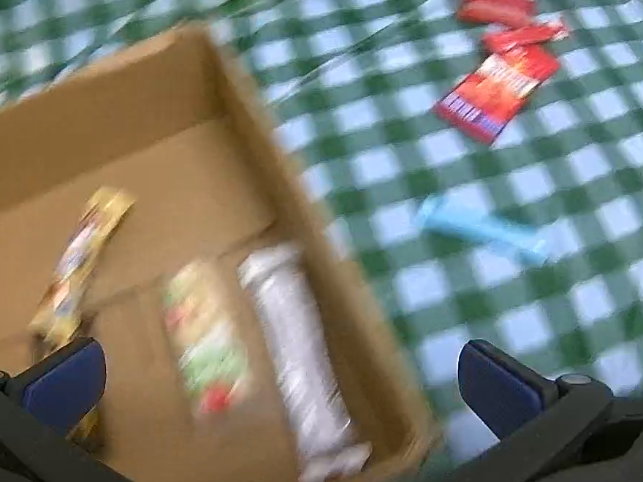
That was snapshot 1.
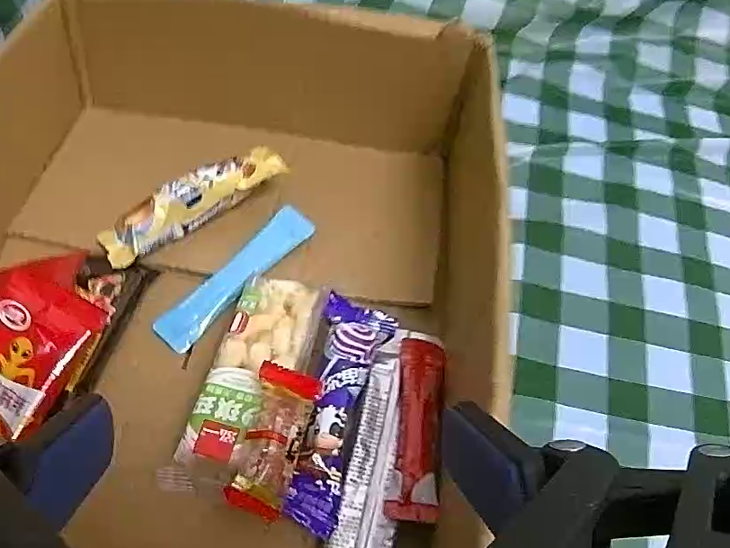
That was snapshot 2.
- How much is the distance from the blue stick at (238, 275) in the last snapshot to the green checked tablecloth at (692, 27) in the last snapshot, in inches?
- Taking depth into account, the blue stick at (238, 275) in the last snapshot and the green checked tablecloth at (692, 27) in the last snapshot are 19.5 inches apart.
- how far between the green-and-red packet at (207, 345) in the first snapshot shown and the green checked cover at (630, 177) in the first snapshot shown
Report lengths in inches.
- The straight-line distance between the green-and-red packet at (207, 345) in the first snapshot shown and the green checked cover at (630, 177) in the first snapshot shown is 14.8 inches.
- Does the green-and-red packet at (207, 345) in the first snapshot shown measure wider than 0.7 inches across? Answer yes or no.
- yes
